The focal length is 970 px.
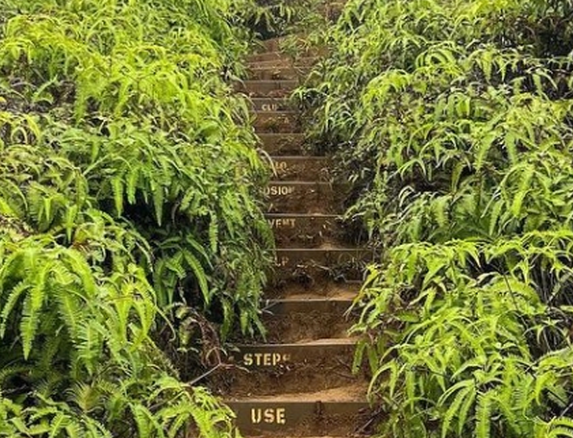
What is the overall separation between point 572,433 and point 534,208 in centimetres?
146

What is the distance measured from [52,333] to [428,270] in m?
1.85

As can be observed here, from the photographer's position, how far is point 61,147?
5.22 metres

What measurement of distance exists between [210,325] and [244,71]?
4620 millimetres

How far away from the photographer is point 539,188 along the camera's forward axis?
15.8 feet

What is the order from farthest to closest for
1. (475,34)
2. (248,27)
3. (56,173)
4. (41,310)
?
(248,27), (475,34), (56,173), (41,310)

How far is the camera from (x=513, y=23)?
6873 mm

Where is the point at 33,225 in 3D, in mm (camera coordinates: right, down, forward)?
(-1182, 26, 4536)

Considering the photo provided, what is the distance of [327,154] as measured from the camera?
7.80m

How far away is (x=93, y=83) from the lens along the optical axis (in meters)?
6.02

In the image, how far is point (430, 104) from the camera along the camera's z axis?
619 centimetres

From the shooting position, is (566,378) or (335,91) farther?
(335,91)

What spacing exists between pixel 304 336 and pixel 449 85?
74.6 inches

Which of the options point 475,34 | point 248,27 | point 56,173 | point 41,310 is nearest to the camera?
point 41,310

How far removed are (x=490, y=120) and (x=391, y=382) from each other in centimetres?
208

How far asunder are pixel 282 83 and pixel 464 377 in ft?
19.0

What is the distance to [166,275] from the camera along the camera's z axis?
17.0 feet

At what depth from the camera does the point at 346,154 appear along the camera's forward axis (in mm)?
7176

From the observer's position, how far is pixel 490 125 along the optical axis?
5.41 metres

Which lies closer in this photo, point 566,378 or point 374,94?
point 566,378

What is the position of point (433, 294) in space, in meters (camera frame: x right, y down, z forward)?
(0.66, 0.34, 4.43)

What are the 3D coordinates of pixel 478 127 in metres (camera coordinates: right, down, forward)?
(1.07, -0.52, 5.42)

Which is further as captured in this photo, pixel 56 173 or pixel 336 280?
pixel 336 280
